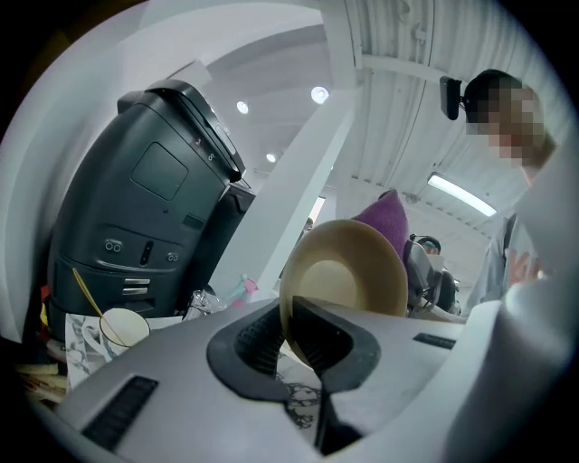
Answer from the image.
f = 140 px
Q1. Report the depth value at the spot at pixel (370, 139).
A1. around 1.49 m

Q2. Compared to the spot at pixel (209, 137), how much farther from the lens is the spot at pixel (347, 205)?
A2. around 2.73 m

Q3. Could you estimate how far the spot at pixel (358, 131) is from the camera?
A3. around 1.44 m

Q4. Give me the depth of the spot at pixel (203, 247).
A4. around 0.75 m

